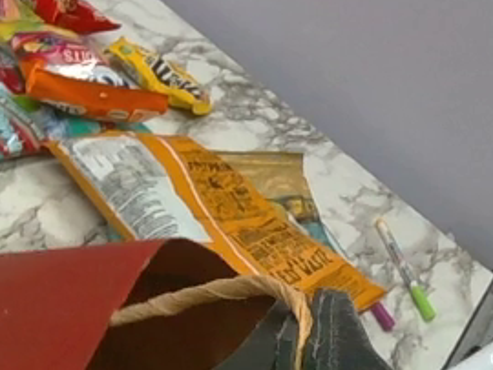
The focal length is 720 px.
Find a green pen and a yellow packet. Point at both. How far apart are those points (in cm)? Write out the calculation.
Green pen: pixel (419, 296), depth ≈ 76.2 cm
Yellow packet: pixel (143, 64), depth ≈ 76.8 cm
Difference across the image ≈ 38.6 cm
Depth difference = 76.8 - 76.2 = 0.6 cm
Distance = sqrt(difference across the image^2 + depth difference^2) = sqrt(38.6^2 + 0.6^2) = 38.6 cm
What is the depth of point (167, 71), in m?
0.783
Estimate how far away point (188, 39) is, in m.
0.906
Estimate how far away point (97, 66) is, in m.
0.637
